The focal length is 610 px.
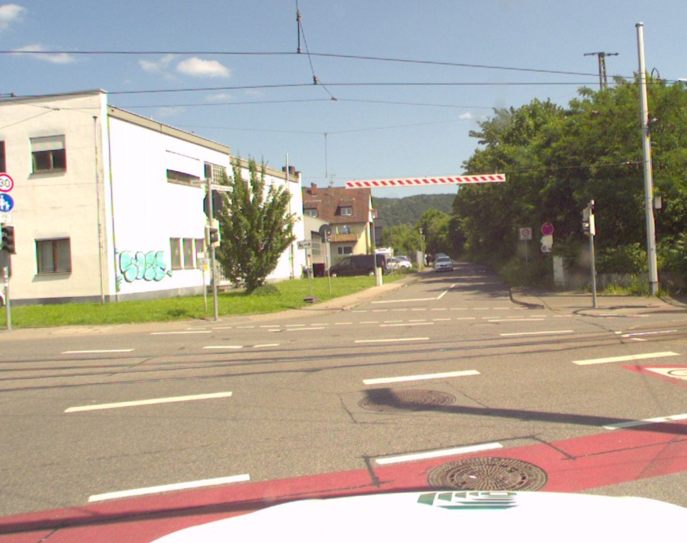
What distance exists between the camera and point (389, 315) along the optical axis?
19.7 meters

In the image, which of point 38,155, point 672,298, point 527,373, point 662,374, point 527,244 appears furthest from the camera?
point 527,244

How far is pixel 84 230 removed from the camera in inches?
1092

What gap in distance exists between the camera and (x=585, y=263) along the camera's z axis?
22.6 metres

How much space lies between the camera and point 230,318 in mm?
20499

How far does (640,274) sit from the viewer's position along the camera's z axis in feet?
69.3

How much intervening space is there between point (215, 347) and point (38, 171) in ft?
63.5

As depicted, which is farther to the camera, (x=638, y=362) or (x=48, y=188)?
(x=48, y=188)

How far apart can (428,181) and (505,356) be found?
12493 millimetres

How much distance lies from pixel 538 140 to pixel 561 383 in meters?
29.2

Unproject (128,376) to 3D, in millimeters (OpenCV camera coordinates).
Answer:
(-2988, 1499, 9695)

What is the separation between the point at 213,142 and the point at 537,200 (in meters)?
18.3

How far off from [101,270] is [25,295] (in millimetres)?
3596

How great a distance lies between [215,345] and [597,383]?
846 centimetres

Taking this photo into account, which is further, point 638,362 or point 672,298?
point 672,298

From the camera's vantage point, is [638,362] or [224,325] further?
[224,325]

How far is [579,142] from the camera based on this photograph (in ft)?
85.2

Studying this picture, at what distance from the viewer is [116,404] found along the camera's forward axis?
25.1ft

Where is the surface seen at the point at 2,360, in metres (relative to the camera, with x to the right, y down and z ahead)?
(-6.14, 1.62, 12.86)

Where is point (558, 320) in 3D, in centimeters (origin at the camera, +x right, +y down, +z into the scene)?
(548, 124, 1480)

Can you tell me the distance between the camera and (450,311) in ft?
64.7

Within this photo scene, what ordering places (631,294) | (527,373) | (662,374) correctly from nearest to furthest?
(662,374) → (527,373) → (631,294)

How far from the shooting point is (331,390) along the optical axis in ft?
24.2
